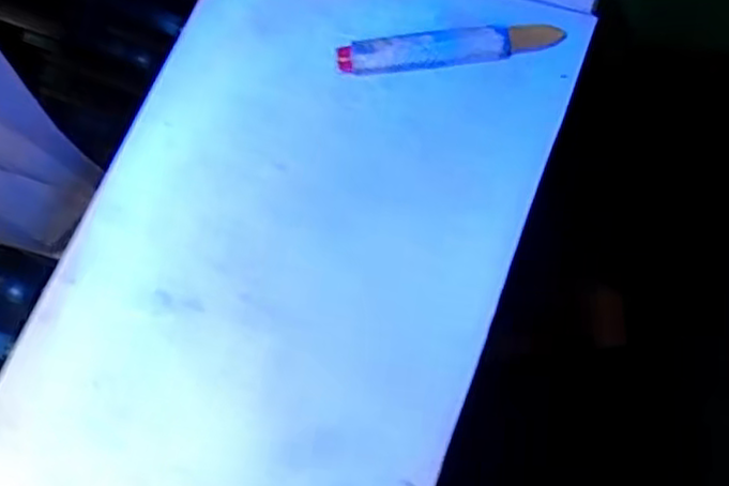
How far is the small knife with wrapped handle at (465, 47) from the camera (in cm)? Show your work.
Endpoints: (335, 60), (567, 35)
Actual span ~ 16.9 cm
Span in pixels = sqrt((567 - 335)**2 + (60 - 35)**2) = 233 px
Focal length ~ 760 px
Distance from the camera = focal length * actual span / span in pixels = 760 * 16.9 / 233 = 55.1 cm
